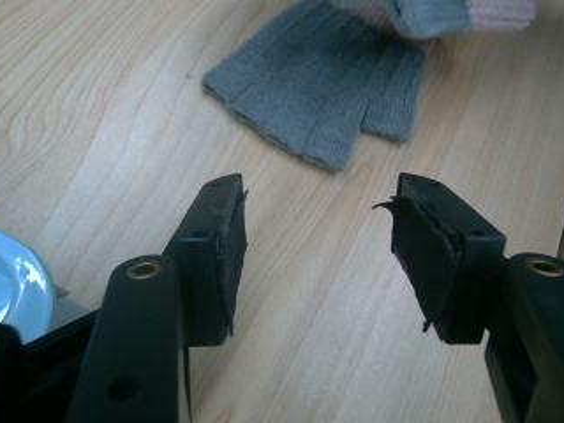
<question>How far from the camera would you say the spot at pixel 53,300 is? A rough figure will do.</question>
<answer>Roughly 0.09m</answer>
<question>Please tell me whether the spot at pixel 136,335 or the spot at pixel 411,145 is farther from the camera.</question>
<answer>The spot at pixel 411,145</answer>
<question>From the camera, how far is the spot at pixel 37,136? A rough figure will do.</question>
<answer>Roughly 0.19m</answer>
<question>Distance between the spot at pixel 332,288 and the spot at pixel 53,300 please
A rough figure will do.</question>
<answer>Roughly 0.12m</answer>
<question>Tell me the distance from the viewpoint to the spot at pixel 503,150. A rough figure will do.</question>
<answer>Roughly 0.23m</answer>
